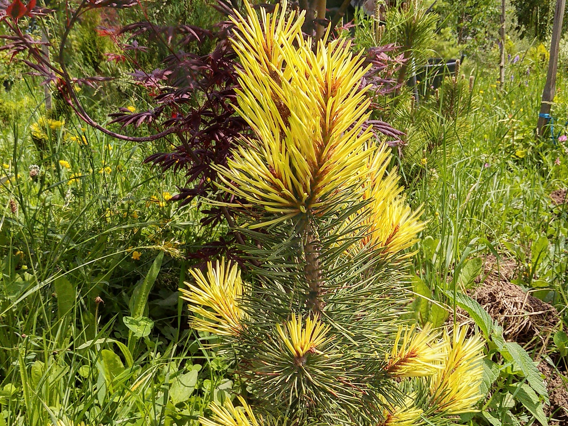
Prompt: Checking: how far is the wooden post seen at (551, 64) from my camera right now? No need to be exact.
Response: ~104 in

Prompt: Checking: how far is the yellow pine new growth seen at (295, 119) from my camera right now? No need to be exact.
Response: ~22 in

